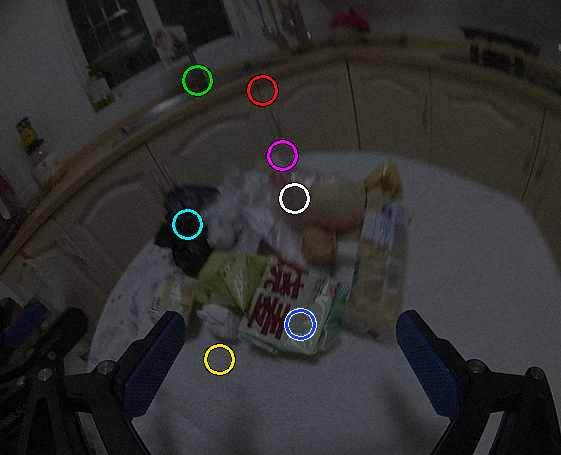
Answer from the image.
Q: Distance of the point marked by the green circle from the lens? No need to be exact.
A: about 103 centimeters
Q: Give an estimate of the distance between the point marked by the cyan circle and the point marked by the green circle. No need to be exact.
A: about 108 centimeters
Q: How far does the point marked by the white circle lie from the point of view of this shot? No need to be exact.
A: about 23 centimeters
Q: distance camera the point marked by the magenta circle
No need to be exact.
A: about 97 centimeters
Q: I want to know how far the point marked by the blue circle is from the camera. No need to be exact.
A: about 18 centimeters
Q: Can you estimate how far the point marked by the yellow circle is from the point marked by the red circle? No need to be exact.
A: about 85 centimeters
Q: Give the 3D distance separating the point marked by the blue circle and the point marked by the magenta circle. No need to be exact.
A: about 87 centimeters
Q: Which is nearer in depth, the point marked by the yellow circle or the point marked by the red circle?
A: the point marked by the yellow circle
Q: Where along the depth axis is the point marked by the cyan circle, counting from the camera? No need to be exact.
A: about 27 centimeters
